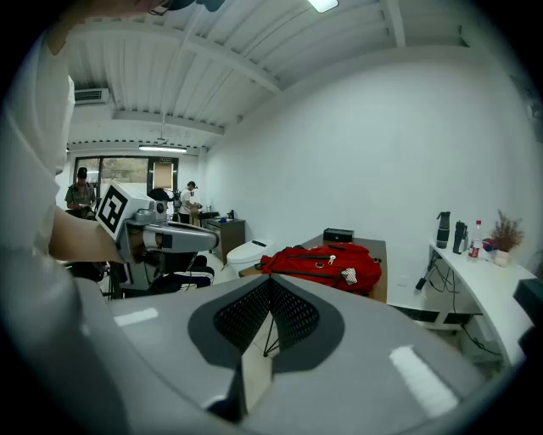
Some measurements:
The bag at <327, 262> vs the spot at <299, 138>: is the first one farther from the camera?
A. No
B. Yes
A.
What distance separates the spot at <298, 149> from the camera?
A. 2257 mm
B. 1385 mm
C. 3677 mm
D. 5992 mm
B.
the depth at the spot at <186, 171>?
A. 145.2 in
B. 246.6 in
A.
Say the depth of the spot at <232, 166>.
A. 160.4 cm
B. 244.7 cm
B.
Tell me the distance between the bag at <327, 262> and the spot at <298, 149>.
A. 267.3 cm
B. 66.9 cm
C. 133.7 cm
C.
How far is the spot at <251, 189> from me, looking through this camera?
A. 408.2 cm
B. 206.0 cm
B.
